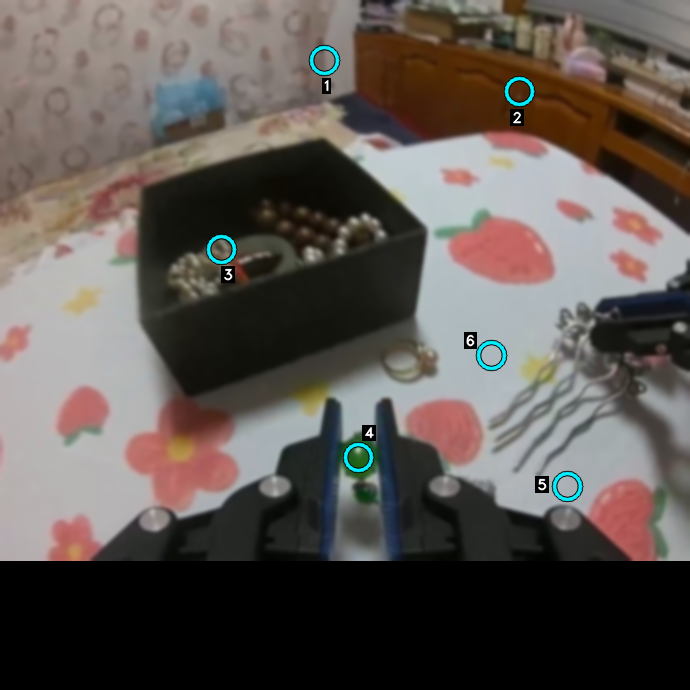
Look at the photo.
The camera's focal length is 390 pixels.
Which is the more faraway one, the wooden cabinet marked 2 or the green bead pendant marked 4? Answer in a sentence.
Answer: Given the wooden cabinet marked 2 and the green bead pendant marked 4, the farther one from the lens is the wooden cabinet.
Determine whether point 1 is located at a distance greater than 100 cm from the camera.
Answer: yes
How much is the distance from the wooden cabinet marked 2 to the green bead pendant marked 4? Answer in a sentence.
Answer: The actual distance between the wooden cabinet marked 2 and the green bead pendant marked 4 is close to 153.1 cm.
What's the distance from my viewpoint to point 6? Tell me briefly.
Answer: Point 6 sits 18.9 cm from the camera.
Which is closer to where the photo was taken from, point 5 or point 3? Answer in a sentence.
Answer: In the depth comparison of point 5 and point 3, the closer one is point 5.
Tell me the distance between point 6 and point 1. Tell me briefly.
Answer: Straight-line distance, point 6 to point 1: 218.5 cm.
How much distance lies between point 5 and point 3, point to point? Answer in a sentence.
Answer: Taking depth into account, point 5 and point 3 are 22.7 cm apart.
